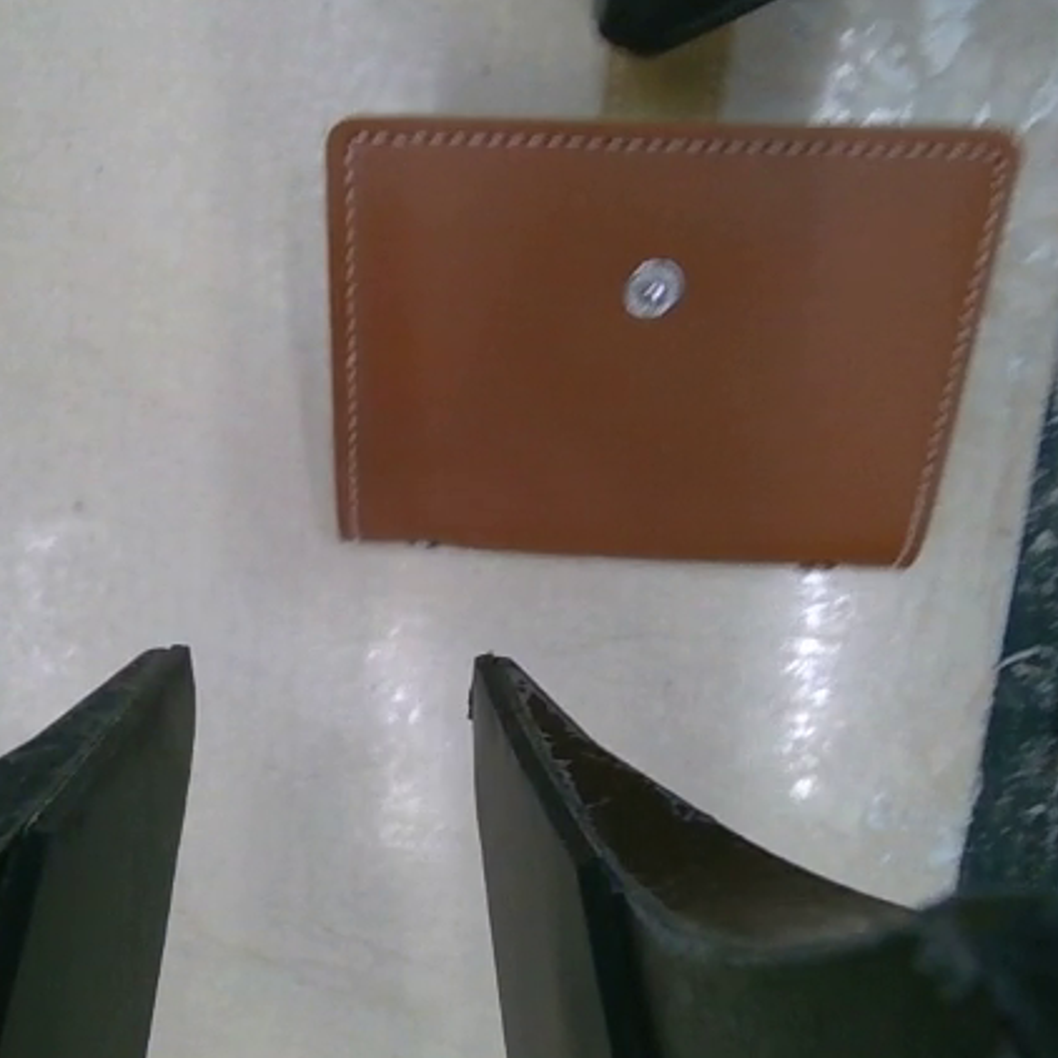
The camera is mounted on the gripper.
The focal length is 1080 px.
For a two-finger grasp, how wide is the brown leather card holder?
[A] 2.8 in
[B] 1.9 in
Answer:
[A] 2.8 in
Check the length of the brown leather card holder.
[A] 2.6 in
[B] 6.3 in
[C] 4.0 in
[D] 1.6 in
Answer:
[C] 4.0 in
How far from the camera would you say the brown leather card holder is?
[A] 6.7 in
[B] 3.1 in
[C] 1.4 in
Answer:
[A] 6.7 in
